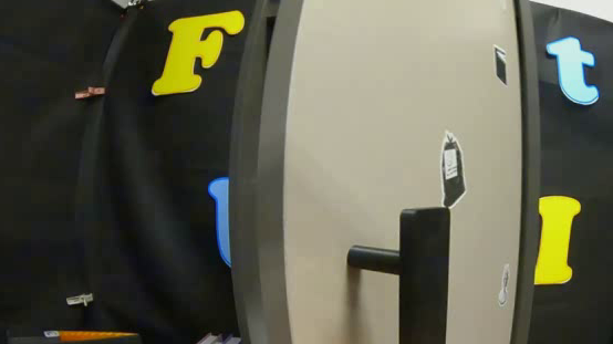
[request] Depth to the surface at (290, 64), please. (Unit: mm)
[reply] Its depth is about 113 mm.
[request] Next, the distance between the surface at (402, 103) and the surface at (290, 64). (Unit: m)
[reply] Straight line: 0.067 m.
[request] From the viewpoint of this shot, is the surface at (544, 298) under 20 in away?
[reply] No
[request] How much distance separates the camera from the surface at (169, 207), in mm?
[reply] The surface at (169, 207) sits about 936 mm away.
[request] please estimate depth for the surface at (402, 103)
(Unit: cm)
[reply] Maybe 15.8 cm.
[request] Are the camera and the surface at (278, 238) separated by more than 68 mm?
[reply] Yes
